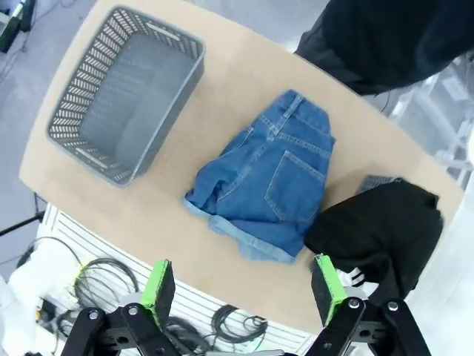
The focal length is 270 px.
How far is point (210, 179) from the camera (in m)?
0.550
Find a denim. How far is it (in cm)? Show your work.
Location: (257, 194)
Edge pixels: (229, 236), (328, 120)
Span in pixels = √((328 − 229)² + (236 − 120)²) = 153 px
Actual span ≈ 31.0 cm
Distance from the camera = focal length × actual span / span in pixels = 270 × 31.0 / 153 = 54.7 cm
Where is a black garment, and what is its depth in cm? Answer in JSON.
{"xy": [382, 231], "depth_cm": 46.5}
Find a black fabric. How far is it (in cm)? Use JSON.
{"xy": [395, 42], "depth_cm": 45.1}
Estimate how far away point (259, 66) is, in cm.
55.6
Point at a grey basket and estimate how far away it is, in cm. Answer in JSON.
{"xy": [137, 74], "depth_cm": 54.3}
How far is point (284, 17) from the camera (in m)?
1.348
